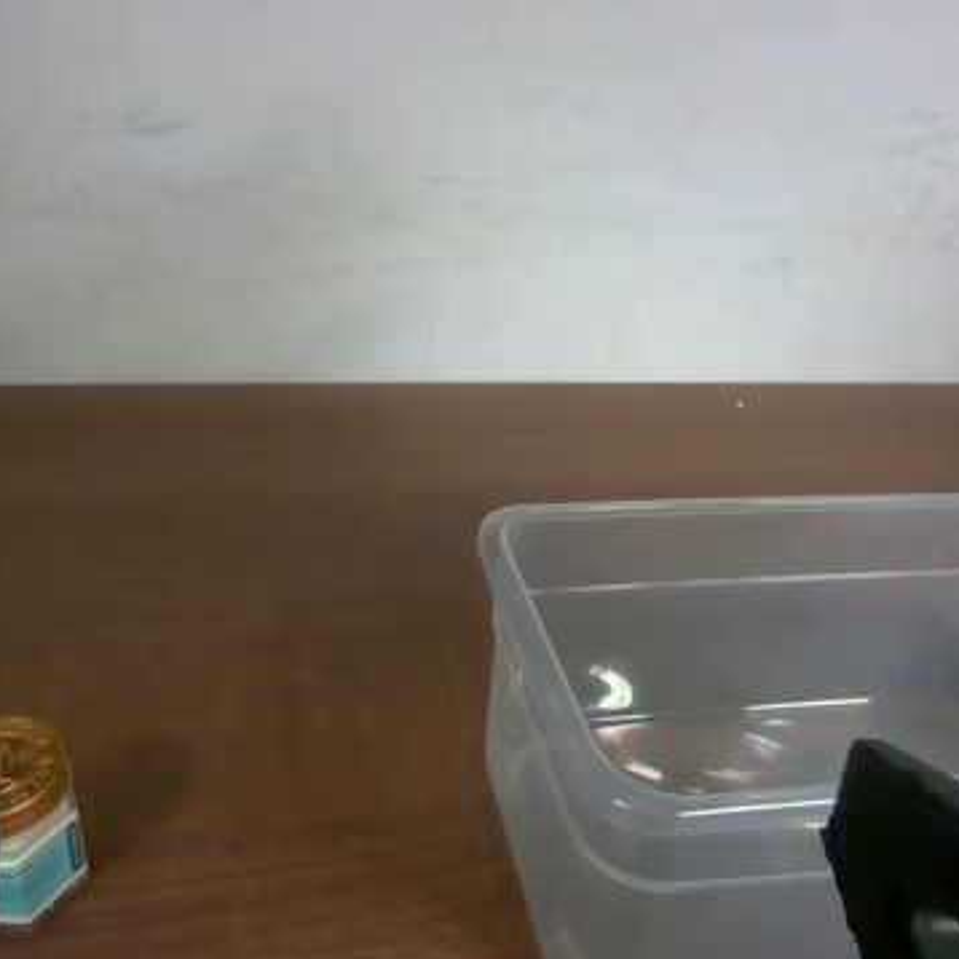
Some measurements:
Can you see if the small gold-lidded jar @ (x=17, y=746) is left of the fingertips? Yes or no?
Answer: Yes
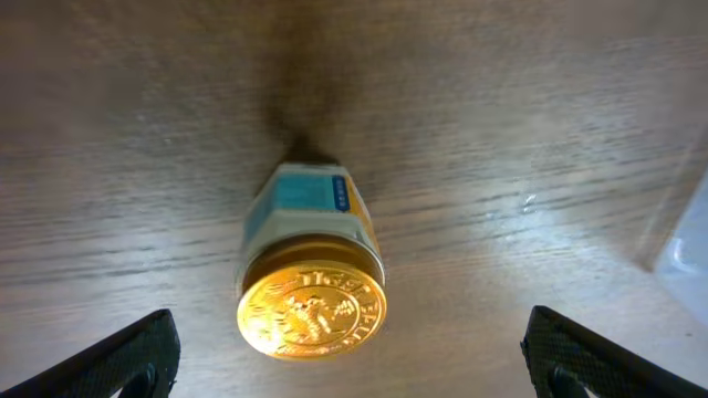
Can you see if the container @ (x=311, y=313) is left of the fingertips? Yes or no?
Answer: Yes
